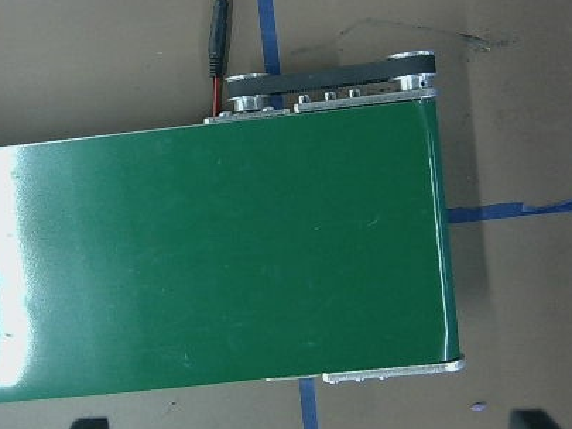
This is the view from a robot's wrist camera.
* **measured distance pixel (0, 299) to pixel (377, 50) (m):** 0.284
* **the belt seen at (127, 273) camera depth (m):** 0.381
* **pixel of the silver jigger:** no silver jigger visible
